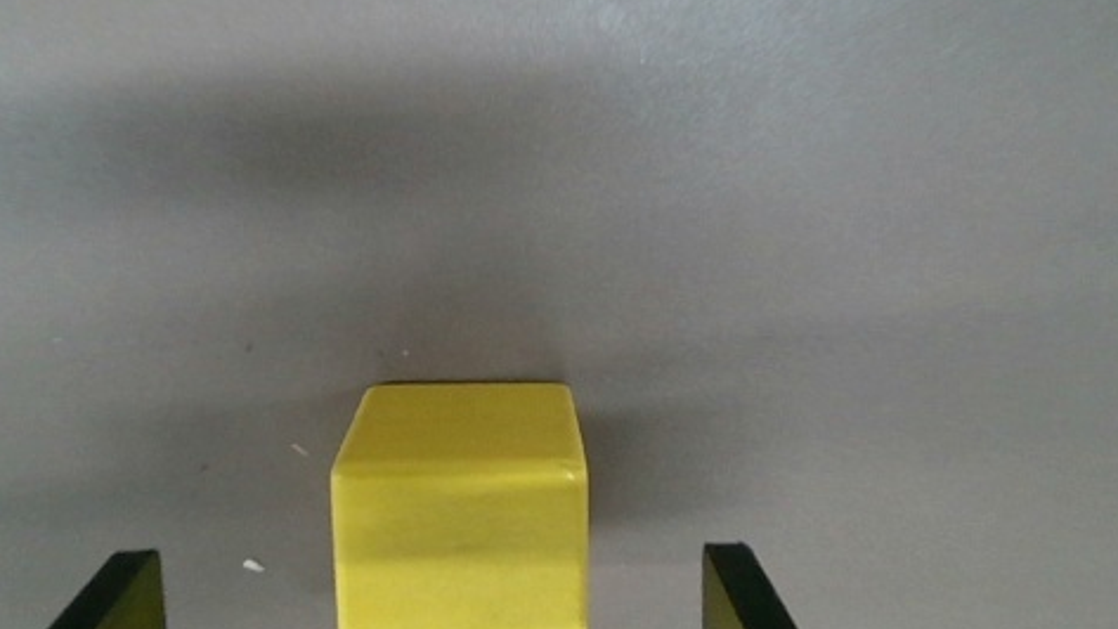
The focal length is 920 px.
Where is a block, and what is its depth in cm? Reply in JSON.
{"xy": [455, 537], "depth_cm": 17.9}
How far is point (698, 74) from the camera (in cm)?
20.5
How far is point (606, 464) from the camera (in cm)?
22.2
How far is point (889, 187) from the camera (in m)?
0.209
